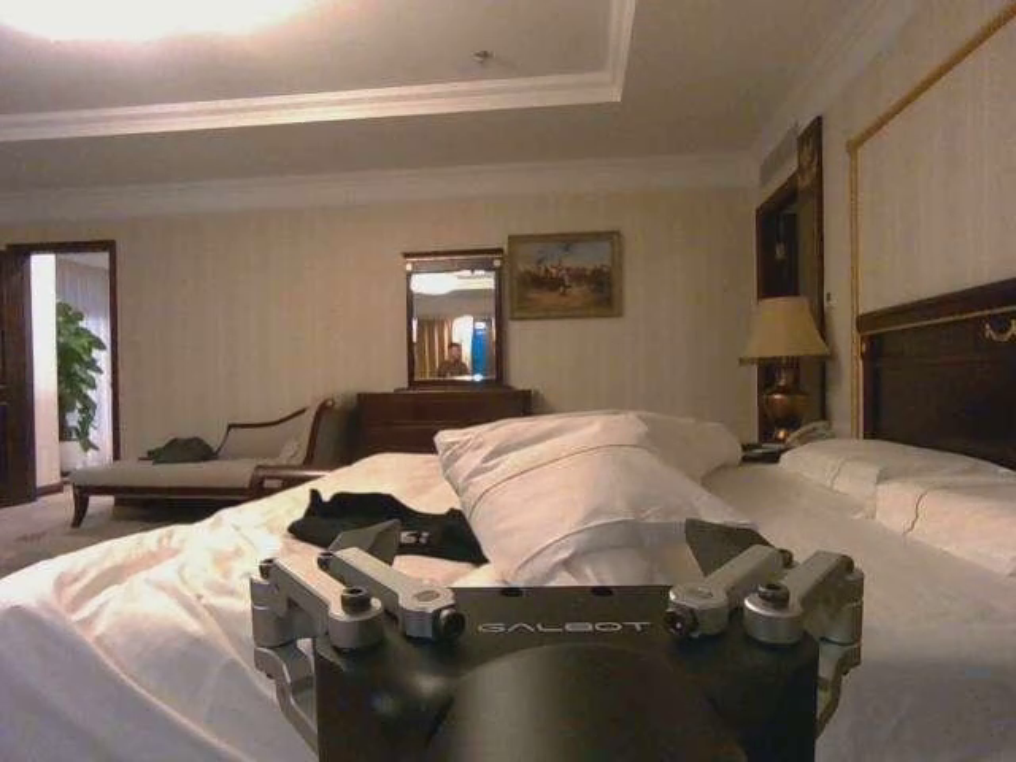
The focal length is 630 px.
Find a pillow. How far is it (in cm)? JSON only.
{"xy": [562, 492], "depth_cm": 99.5}
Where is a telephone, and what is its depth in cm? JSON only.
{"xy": [816, 427], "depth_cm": 274.8}
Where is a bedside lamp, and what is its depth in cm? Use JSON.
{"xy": [785, 334], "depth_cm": 289.8}
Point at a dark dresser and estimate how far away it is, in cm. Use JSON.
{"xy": [397, 421], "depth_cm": 401.9}
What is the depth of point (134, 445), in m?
4.645
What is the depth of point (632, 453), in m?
1.032
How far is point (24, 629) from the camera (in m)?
0.887
